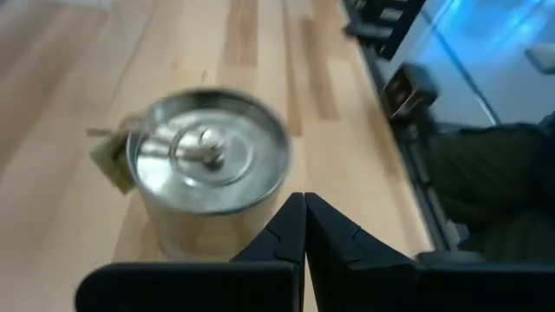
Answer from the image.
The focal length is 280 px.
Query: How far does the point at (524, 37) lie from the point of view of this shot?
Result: Maybe 9.1 feet.
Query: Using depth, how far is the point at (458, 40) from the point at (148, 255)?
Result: I'd say 10.4 feet.
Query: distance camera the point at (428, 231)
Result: Roughly 0.8 feet from the viewpoint.
